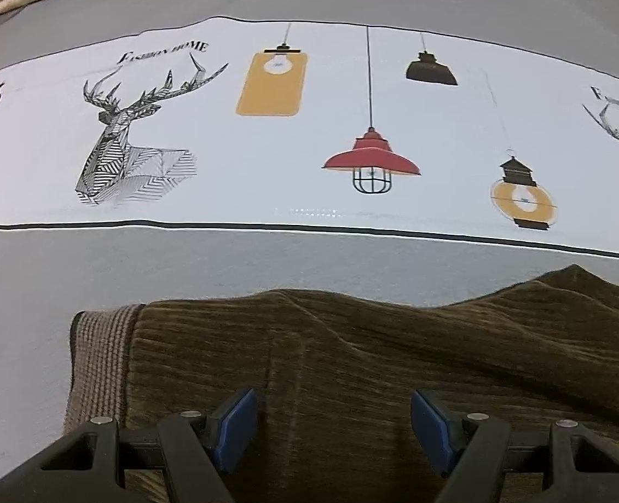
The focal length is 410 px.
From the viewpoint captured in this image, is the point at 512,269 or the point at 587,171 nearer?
the point at 512,269

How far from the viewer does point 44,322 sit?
0.265 metres

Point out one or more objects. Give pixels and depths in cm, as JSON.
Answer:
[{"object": "grey cover", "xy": [183, 272], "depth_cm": 28.3}]

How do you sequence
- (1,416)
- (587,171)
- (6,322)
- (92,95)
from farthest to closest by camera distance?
(92,95)
(587,171)
(6,322)
(1,416)

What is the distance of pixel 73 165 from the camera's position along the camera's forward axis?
34.6 cm

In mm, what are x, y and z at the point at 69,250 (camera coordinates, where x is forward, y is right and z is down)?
(296, -198, -6)

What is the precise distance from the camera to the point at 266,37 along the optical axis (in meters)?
0.438

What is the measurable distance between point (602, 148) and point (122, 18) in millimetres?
666

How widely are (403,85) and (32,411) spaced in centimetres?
43.7

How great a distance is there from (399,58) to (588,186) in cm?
24.1

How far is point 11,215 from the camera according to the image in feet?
1.051

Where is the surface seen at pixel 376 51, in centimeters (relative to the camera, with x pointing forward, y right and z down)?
(42.0, 7.2, -22.8)

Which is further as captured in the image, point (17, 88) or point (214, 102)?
point (17, 88)

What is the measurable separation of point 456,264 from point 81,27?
64.8cm

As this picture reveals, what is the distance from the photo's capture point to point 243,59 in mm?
414

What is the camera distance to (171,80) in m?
0.400

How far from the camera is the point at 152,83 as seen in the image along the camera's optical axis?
0.400 metres

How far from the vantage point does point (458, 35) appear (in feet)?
1.469
